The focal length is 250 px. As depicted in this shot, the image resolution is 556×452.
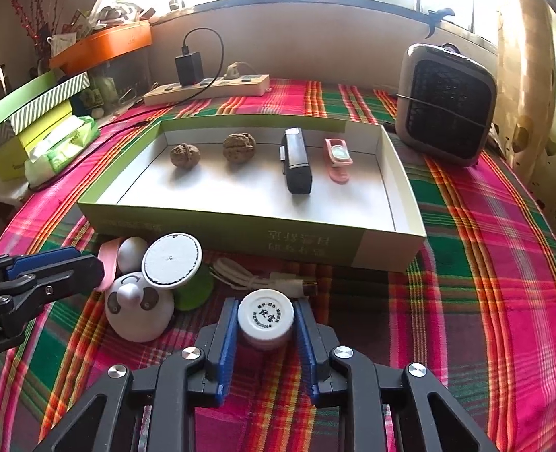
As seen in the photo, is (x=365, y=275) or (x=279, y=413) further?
(x=365, y=275)

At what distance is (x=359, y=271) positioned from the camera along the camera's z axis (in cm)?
14.7

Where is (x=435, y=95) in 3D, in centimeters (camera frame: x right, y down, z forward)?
(17.0, -14.3, 20.0)

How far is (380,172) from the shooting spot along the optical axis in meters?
0.218

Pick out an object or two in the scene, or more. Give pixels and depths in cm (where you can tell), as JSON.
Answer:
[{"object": "pink clip", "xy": [339, 159], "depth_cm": 19.4}, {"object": "green-sided white tray", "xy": [169, 225], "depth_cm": 14.4}, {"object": "white panda-shaped gadget", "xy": [139, 308], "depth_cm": 11.1}, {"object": "small heater", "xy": [447, 102], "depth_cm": 19.7}, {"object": "white cable", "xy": [258, 281]}, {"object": "small white round jar", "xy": [266, 316], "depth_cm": 10.8}]

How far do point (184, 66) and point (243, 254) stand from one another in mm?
430

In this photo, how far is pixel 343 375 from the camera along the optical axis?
0.070 metres

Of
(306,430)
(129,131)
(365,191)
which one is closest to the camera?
(306,430)

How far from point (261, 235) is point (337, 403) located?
95 mm

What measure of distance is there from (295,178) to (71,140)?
369 millimetres

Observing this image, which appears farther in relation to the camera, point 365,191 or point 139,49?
point 139,49

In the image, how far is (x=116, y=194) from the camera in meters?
0.193

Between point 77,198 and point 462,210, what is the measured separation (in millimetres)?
406

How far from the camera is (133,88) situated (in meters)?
0.489

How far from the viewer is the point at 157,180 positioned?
21.8 cm

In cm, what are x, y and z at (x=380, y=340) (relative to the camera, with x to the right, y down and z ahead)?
(5.7, 6.1, 11.6)

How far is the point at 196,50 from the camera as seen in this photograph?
19.01 inches

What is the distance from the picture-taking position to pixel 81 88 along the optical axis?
0.338 meters
